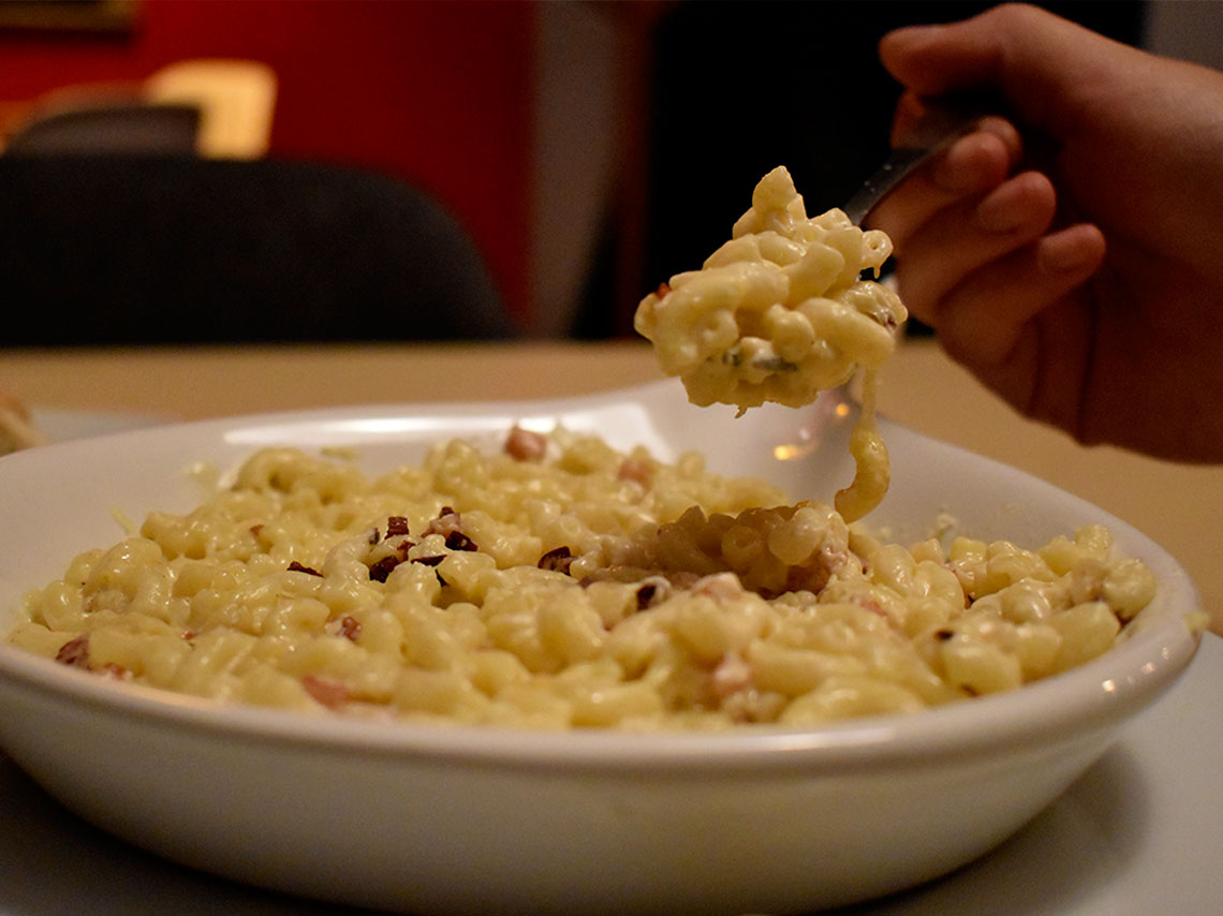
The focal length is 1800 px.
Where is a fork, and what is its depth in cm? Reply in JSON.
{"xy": [917, 148], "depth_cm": 38.8}
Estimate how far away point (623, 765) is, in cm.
23.4
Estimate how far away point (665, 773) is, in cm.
23.4
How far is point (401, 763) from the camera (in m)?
0.236
